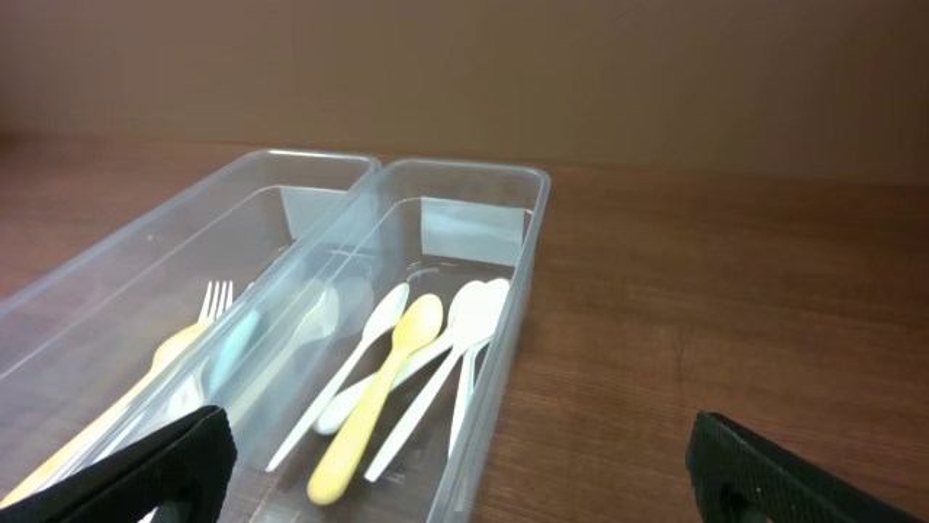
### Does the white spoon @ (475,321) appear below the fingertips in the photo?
No.

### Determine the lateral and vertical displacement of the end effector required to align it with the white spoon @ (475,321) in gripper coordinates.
1cm right, 11cm down.

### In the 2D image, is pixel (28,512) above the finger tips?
No.

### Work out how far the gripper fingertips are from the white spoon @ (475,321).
Approximately 24cm.

